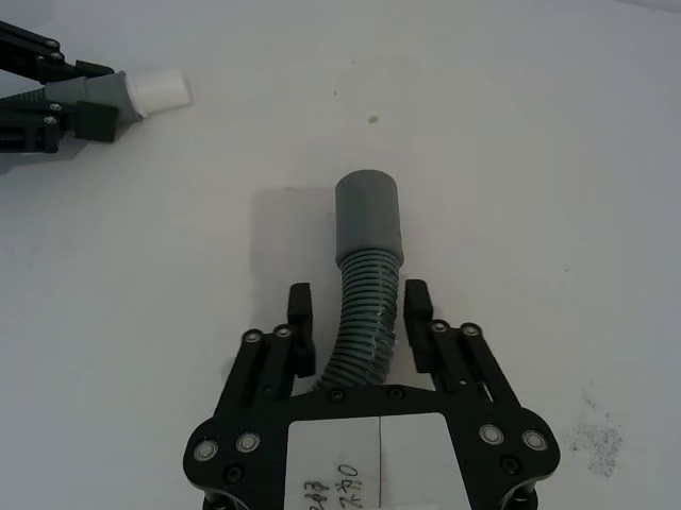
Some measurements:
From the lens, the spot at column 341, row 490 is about 9.4 cm away.
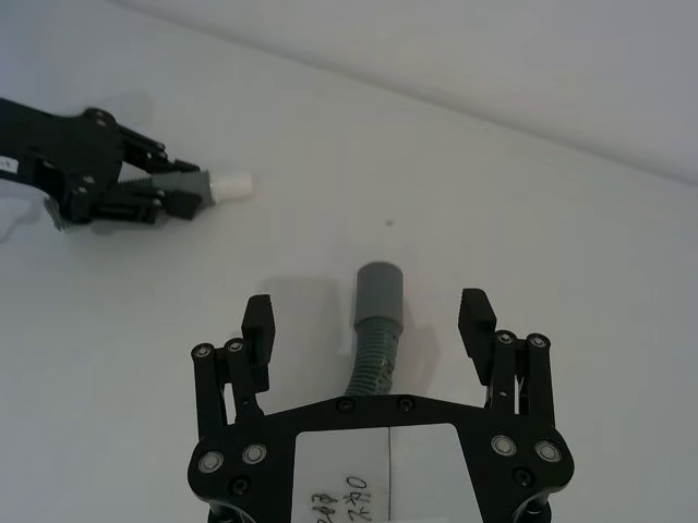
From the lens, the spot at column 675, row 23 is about 27.2 cm away.
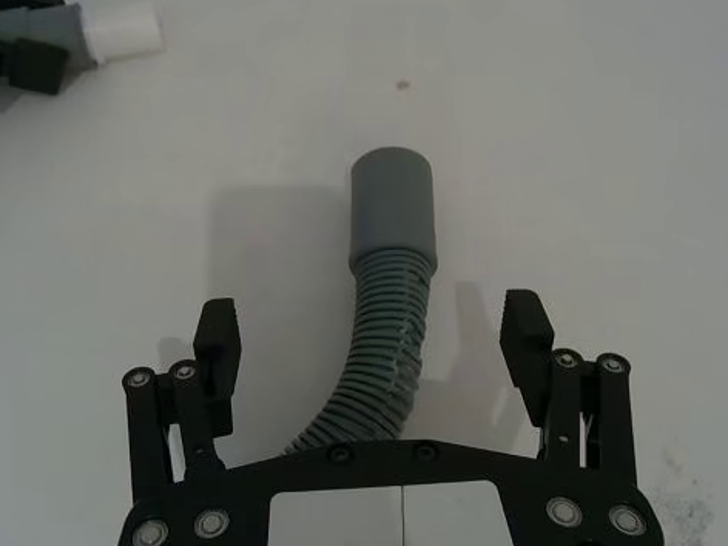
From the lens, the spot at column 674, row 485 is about 17.3 cm away.
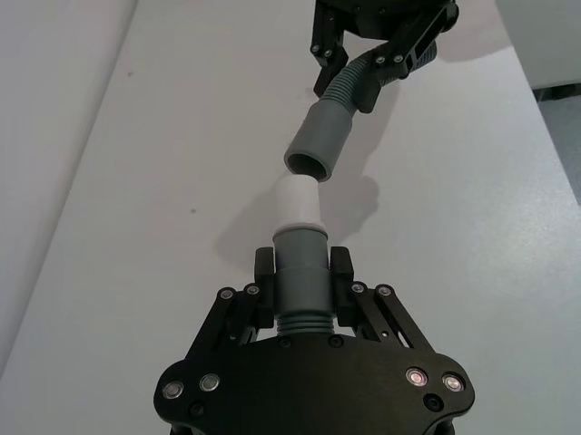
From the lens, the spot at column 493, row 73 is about 38.7 cm away.
